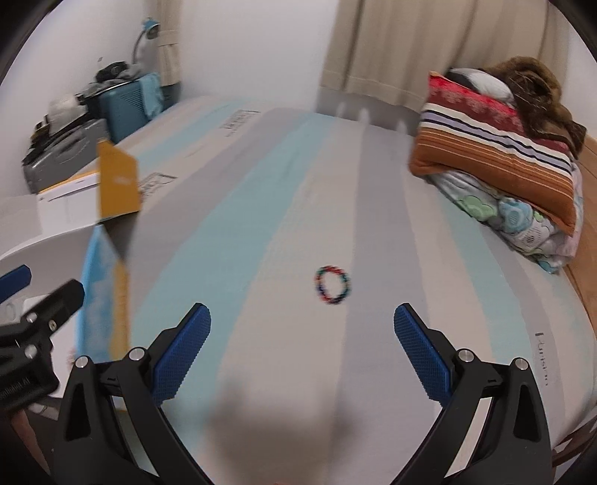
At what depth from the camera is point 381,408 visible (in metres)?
0.230

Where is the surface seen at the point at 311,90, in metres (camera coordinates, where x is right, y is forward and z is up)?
(0.033, 0.950, 0.749)

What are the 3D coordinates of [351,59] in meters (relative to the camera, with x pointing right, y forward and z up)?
(0.197, 0.726, 0.779)

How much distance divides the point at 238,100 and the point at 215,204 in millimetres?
852

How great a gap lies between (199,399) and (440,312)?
1.321ft

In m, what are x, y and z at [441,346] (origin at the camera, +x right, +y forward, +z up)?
(0.054, 0.072, -0.041)

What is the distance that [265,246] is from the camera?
407 millimetres

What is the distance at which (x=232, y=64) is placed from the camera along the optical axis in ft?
2.882

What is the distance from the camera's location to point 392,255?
43.9 cm

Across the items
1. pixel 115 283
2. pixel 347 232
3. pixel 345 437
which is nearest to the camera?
pixel 345 437

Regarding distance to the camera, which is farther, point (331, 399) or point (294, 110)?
point (294, 110)

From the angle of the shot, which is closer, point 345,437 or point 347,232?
point 345,437

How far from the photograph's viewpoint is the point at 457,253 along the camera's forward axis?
18.96 inches

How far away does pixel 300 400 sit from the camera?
9.16 inches

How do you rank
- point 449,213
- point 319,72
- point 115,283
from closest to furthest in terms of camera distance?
point 115,283 < point 449,213 < point 319,72

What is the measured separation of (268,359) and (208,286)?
0.143 m

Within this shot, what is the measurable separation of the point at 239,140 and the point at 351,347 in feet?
2.432

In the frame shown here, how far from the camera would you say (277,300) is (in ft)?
1.082

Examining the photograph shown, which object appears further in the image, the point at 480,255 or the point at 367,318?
the point at 480,255

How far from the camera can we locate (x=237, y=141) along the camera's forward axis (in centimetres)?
73.0

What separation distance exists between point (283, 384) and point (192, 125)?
98.2cm

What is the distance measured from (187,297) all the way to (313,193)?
14.99 inches

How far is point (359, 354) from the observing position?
28.5 cm
